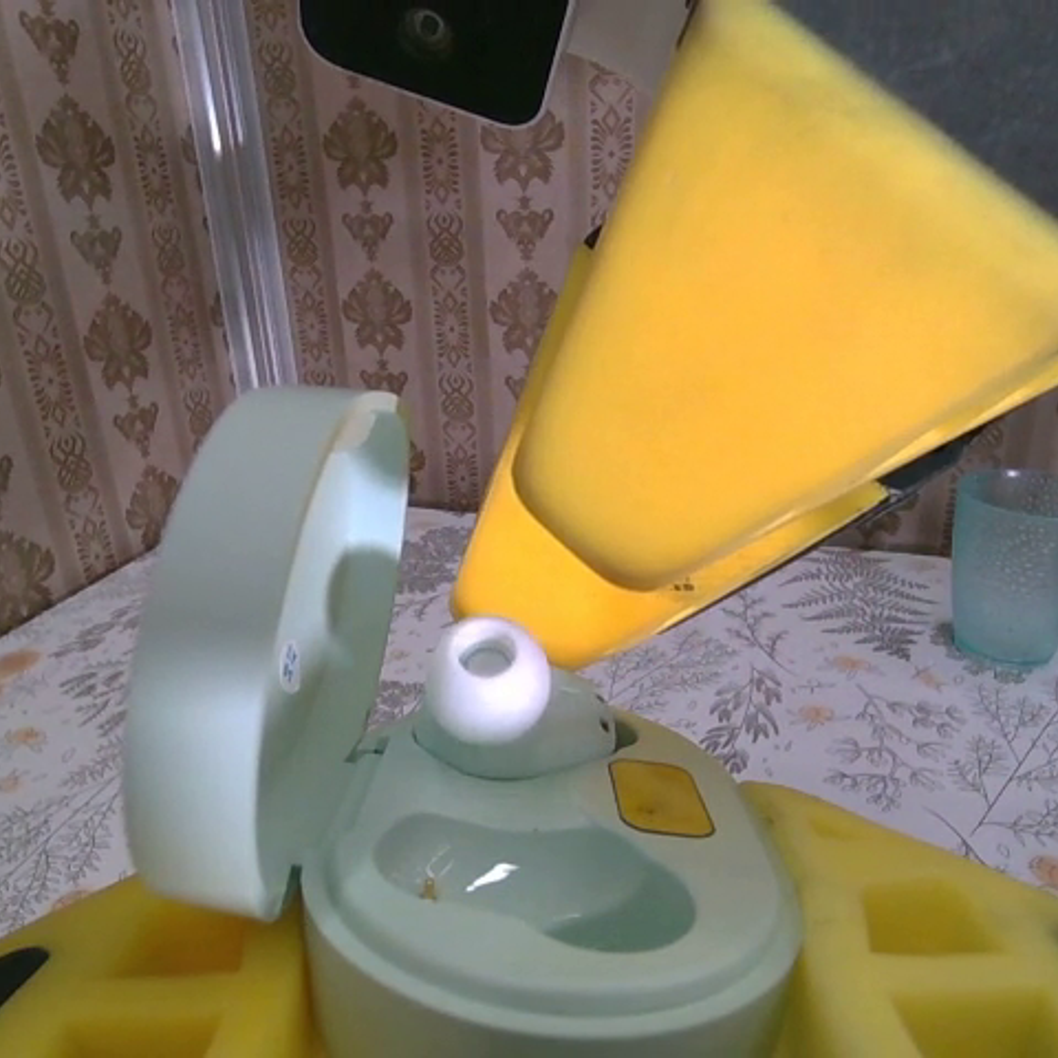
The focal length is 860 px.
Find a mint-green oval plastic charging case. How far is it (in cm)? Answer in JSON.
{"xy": [556, 909], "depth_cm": 7.2}
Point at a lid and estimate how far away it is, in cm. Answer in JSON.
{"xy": [261, 640], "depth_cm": 6.2}
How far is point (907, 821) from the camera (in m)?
0.378
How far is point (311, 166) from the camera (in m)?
0.722
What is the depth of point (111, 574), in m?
0.643
